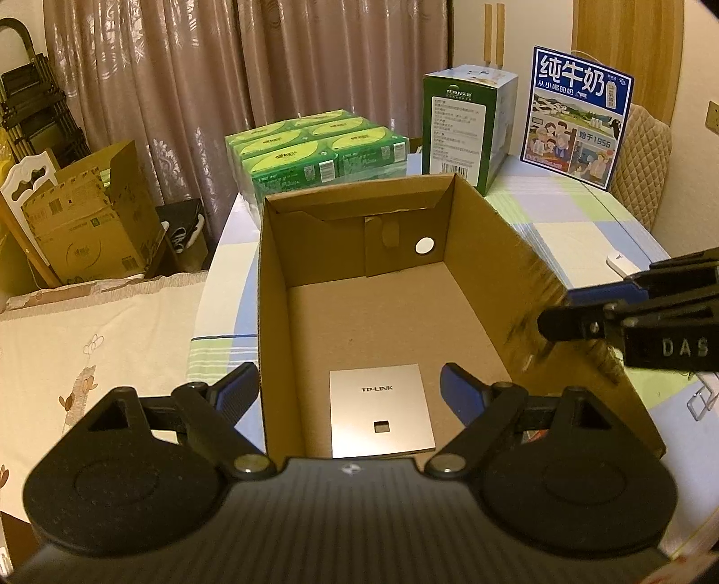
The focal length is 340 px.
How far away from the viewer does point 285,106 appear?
1.271 meters

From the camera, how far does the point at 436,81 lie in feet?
1.498

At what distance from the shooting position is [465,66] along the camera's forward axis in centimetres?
57.6

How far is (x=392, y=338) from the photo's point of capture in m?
0.345

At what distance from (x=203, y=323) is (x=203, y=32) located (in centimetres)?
134.0

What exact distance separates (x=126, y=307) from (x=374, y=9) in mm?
1398

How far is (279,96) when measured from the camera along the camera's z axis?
1237 millimetres

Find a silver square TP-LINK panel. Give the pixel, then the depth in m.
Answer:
(381, 410), 0.277 m

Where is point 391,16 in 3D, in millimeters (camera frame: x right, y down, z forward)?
(164, -1085, 1024)

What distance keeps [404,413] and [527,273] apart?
158 mm

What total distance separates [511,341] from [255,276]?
316 mm

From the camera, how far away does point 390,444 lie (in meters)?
0.253

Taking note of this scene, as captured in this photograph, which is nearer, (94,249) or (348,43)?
(94,249)

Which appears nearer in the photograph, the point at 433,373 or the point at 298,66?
the point at 433,373

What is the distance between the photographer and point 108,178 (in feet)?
2.421

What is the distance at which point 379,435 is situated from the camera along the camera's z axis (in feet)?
0.854

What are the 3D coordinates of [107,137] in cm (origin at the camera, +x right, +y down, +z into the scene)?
(-121.8, -73.7, 122.3)

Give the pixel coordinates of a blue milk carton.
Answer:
(580, 112)

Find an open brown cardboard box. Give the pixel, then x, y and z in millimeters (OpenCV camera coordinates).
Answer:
(490, 252), at (135, -32, 305)

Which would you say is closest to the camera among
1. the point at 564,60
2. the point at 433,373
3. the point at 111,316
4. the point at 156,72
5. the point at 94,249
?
the point at 433,373
